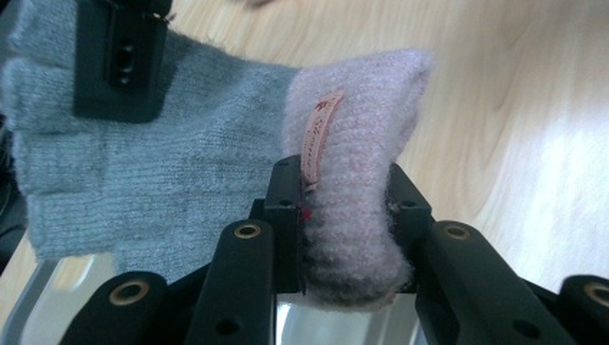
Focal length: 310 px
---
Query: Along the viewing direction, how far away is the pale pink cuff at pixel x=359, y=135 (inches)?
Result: About 3.8 inches
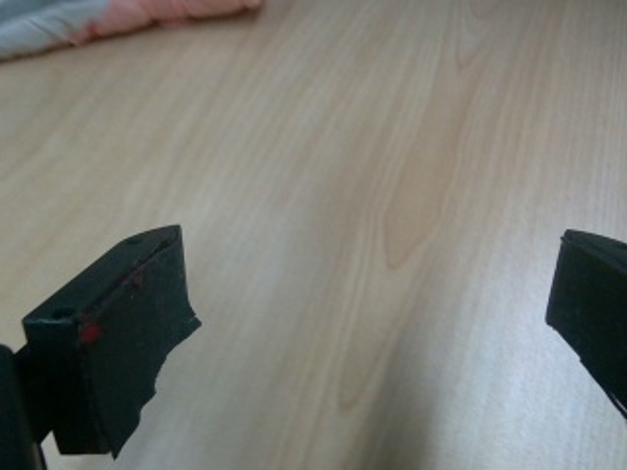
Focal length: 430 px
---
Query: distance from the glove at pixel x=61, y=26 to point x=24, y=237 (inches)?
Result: About 5.2 inches
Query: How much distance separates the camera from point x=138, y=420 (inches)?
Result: About 3.1 inches
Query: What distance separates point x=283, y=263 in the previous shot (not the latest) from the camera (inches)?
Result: About 3.0 inches
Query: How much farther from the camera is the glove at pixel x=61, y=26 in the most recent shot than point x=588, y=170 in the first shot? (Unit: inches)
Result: 1.5 inches
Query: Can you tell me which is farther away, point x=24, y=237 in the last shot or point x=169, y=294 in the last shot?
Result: Point x=24, y=237 in the last shot
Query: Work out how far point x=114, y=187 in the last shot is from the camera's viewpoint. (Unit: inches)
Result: About 8.3 inches
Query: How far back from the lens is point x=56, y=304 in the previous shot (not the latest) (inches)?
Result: About 11.4 inches
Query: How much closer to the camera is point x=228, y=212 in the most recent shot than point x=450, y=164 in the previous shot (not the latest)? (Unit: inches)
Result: 1.7 inches
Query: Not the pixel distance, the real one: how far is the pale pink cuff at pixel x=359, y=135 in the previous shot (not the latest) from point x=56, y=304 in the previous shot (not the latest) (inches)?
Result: About 13.5 inches
